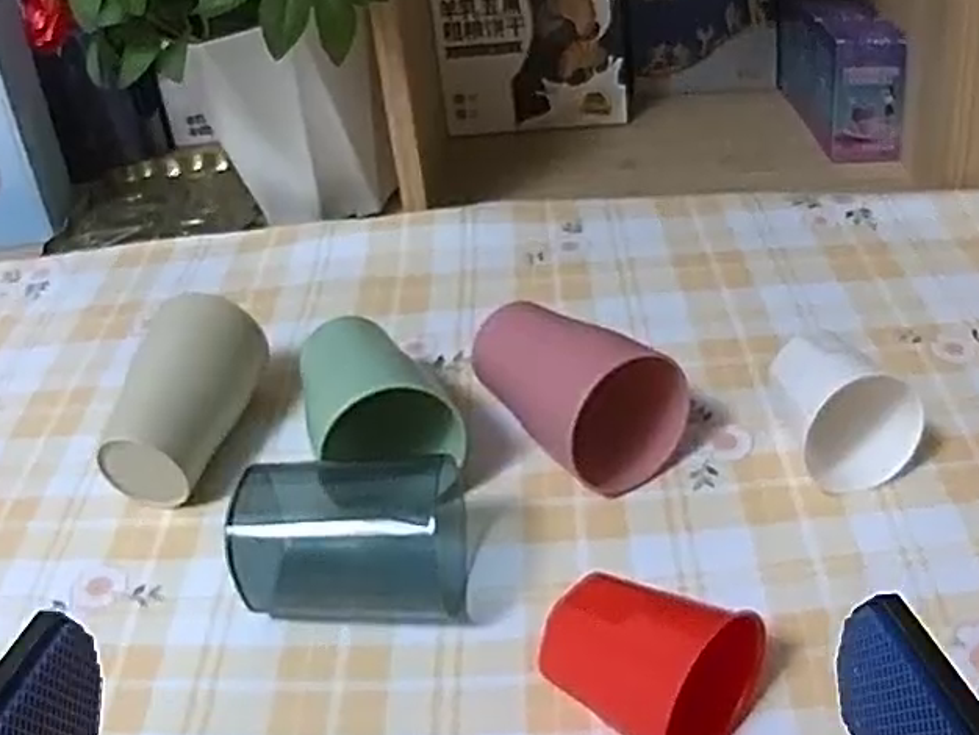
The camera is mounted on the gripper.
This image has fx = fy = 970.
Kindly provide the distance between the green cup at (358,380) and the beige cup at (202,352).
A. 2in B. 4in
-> B.
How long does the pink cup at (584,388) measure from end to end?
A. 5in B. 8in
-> A.
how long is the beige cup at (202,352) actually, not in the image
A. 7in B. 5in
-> B.
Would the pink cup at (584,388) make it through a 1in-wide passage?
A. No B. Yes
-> A.
